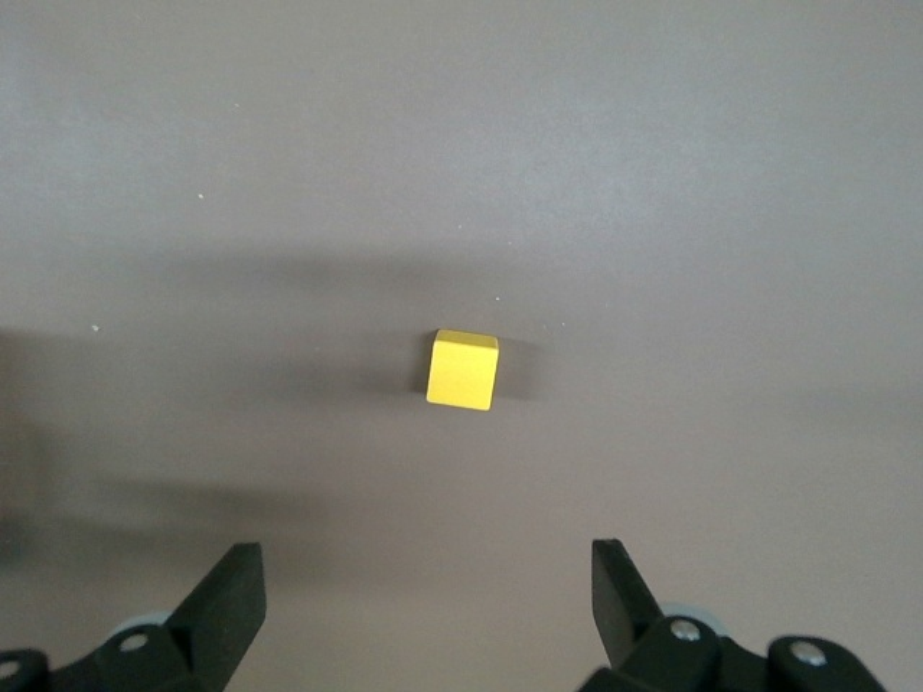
[request] depth of the block seen at (462,369)
[reply] 0.425 m
[request] Tell me whether the hand should shift up or down, as the wrist camera sees it, to point at the block seen at (462,369).
[reply] up
[request] Is the block seen at (462,369) left or right of the robot hand?
[reply] right
